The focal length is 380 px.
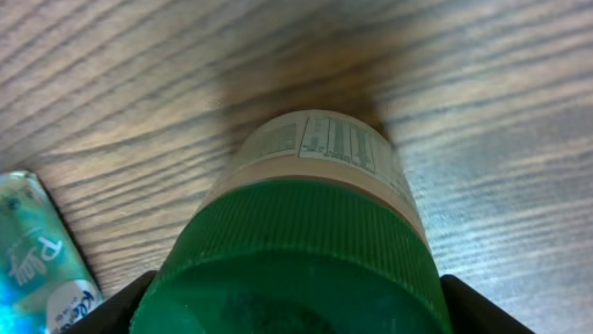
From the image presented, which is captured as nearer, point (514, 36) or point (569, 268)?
point (514, 36)

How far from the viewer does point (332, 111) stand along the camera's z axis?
0.136 m

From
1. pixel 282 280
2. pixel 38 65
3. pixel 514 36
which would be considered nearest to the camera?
pixel 282 280

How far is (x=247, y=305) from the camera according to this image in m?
0.068

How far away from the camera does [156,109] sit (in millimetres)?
145

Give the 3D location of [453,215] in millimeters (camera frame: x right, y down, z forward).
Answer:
(63, 19, 149)

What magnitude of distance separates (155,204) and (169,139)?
0.104 ft

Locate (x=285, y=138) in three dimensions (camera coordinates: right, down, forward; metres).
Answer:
(-0.003, -0.008, 0.110)

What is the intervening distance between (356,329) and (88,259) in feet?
0.513

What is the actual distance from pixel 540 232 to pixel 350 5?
0.381 ft

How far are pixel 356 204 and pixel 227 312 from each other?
0.033 m

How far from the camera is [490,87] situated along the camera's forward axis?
127 mm

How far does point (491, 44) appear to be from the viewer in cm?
12.1

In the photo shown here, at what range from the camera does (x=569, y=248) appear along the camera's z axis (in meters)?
0.149

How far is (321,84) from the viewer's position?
0.133 metres

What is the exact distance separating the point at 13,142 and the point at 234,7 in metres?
0.110

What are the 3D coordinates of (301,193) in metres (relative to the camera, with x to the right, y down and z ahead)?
(0.001, 0.005, 0.080)

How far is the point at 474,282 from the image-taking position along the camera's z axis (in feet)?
0.528

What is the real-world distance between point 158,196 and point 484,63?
0.448ft

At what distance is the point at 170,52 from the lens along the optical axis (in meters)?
0.135

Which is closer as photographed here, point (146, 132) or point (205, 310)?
point (205, 310)

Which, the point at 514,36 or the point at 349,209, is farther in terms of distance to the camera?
the point at 514,36

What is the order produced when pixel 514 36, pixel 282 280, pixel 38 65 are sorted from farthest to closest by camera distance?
pixel 38 65, pixel 514 36, pixel 282 280
